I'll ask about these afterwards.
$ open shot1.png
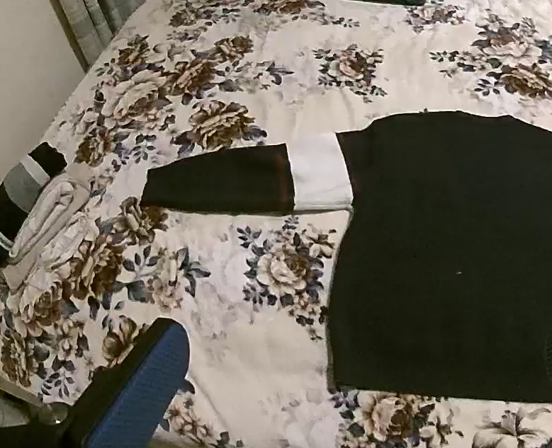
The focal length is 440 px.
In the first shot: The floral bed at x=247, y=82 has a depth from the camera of 106.8 cm.
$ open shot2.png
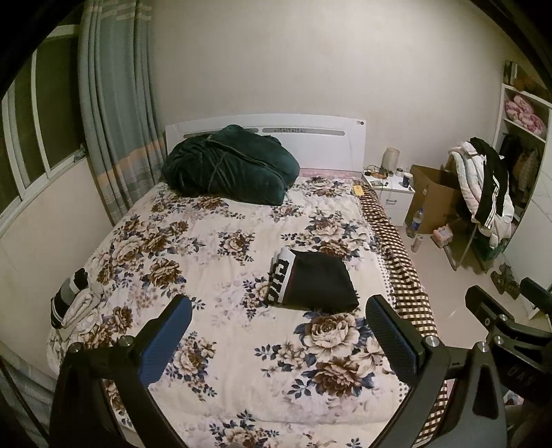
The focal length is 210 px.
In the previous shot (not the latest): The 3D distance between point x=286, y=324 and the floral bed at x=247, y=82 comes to 64.2 cm.
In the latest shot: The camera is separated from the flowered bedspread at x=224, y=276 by 81.4 cm.
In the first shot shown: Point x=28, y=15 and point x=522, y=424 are 174.2 cm apart.
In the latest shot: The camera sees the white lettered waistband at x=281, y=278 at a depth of 73.5 cm.
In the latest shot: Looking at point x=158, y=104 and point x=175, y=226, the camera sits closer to point x=175, y=226.
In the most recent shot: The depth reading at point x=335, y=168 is 174.2 cm.
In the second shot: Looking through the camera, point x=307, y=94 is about 142.6 cm away.
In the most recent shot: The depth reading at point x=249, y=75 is 134.6 cm.
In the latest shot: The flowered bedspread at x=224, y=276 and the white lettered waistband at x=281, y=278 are 23.9 cm apart.
